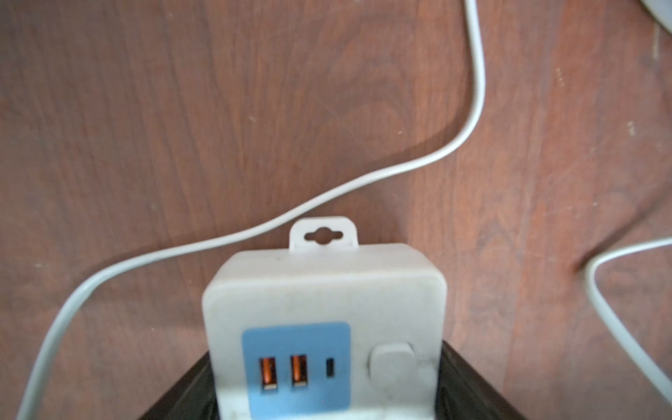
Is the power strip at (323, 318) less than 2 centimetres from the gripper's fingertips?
No.
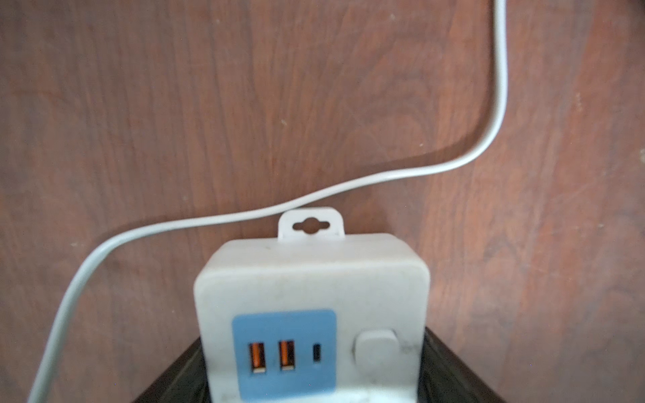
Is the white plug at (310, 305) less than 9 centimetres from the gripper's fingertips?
Yes.
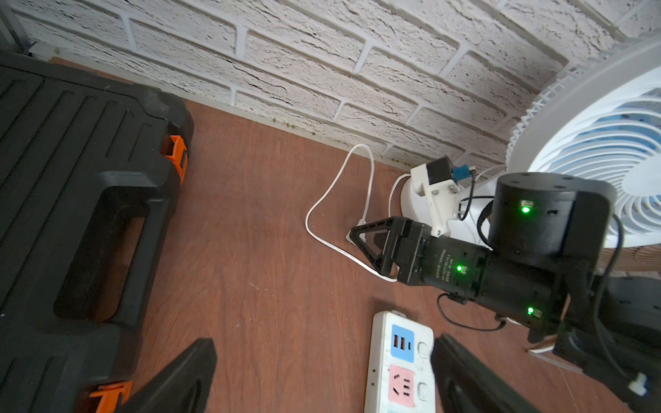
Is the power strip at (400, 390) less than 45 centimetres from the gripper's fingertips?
Yes.
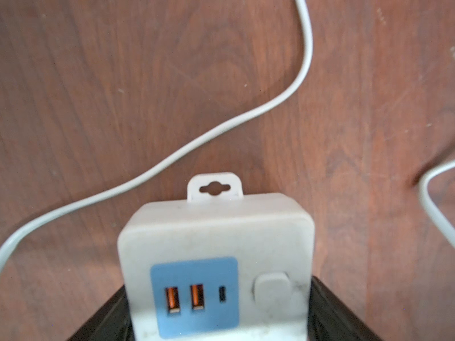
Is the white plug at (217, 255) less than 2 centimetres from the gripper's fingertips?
No.
